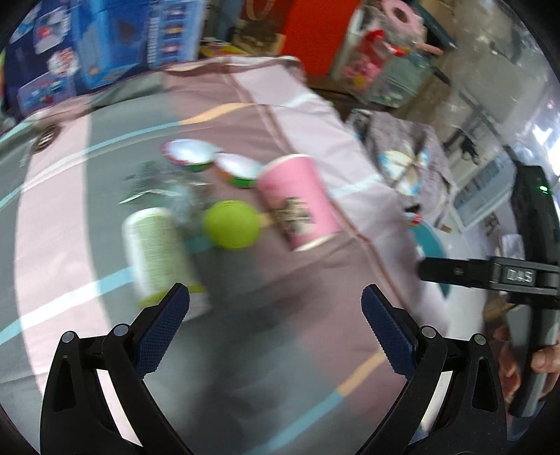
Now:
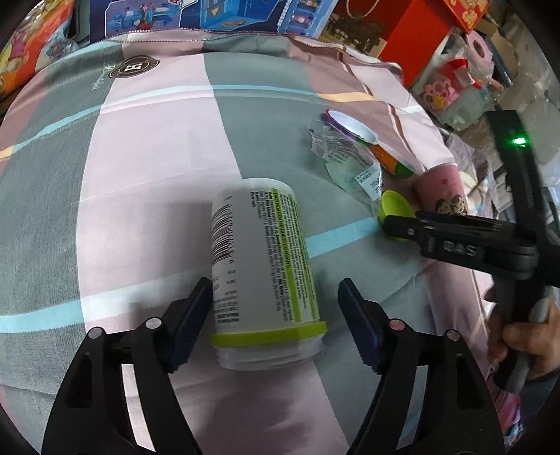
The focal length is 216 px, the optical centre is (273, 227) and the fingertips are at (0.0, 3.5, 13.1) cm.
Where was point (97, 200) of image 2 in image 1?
[20, 260]
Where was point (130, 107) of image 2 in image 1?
[36, 184]
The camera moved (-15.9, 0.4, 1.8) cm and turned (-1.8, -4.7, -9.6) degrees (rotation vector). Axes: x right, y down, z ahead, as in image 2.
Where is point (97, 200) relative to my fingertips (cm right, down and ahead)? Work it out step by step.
In image 1: (20, 260)
Lens distortion: too large to triangulate
Estimated depth ≈ 11.8 cm
Right of the camera ≈ -13.0 cm
Down from the camera ≈ -2.0 cm
From the fingertips = (right, down, depth) - fingertips = (-13.0, -2.0, 11.8) - (0.0, 3.5, 13.1) = (-13.0, -5.5, -1.3) cm
If I closed now, would that point be between the fingertips? no
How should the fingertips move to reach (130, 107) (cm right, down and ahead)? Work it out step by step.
In image 1: (36, 184)
Lens distortion: too large to triangulate
Estimated depth ≈ 16.4 cm
Right of the camera ≈ -15.2 cm
Down from the camera ≈ -12.7 cm
From the fingertips = (right, down, depth) - fingertips = (-15.2, -12.7, 16.4) - (0.0, 3.5, 13.1) = (-15.2, -16.2, 3.3) cm
If I closed now, would that point be between the fingertips? no
